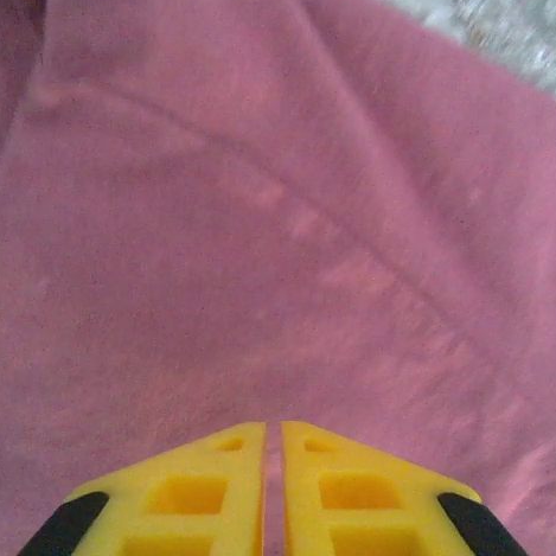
(1) Is the maroon cloth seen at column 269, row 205 less than 40 mm from where the fingers end?
Solution: no
